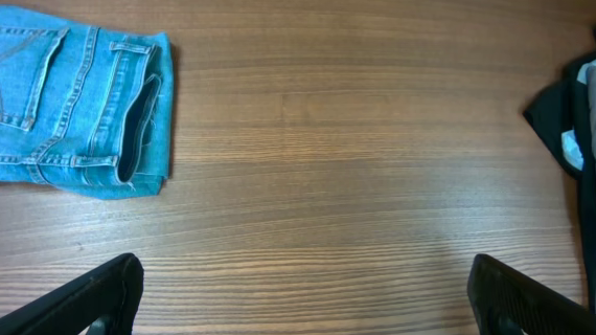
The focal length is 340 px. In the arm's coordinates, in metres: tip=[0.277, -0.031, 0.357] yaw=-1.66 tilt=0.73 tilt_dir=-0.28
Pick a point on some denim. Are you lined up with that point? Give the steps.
Denim: at (73, 77)
Where the gripper would land if it went straight down: (259, 246)
Offset right in the image ≈ -0.236 m
Offset up in the image ≈ 0.195 m
Image right, in the arm's axes = (cos(yaw), sin(yaw)) = (cos(-1.66), sin(-1.66)) = (-0.089, -0.996)
Image up, in the arm's axes = (-sin(yaw), cos(yaw)) = (0.996, -0.089)
Move = offset right × image right + offset up × image up = -0.236 × (-0.089, -0.996) + 0.195 × (0.996, -0.089) = (0.215, 0.218) m
Goal = tip + move = (0.277, -0.031) + (0.215, 0.218) = (0.492, 0.187) m
Distance to move = √(0.215² + 0.218²) = 0.306 m
Lined up (within 0.02 m)? 0.306 ≥ 0.02, so no
